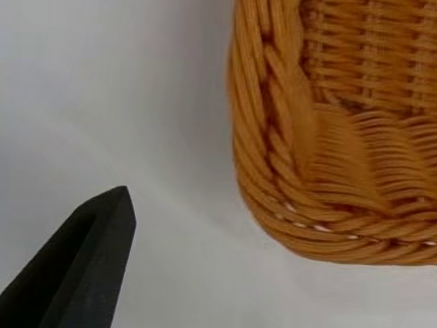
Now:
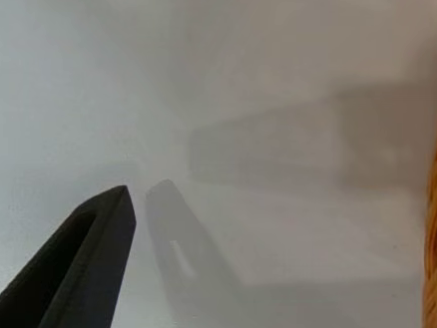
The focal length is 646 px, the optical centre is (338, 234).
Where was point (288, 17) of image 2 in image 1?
out of view
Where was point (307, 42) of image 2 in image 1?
out of view
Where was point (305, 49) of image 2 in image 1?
out of view
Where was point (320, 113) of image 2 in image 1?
out of view
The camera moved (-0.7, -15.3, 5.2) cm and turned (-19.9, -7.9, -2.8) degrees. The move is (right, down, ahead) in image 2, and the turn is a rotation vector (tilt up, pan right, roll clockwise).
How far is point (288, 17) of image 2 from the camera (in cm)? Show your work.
In image 1: out of view, so can't triangulate
Estimated depth: about 13.2 cm
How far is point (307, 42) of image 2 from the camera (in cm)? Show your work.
In image 1: out of view, so can't triangulate
Estimated depth: about 13.5 cm
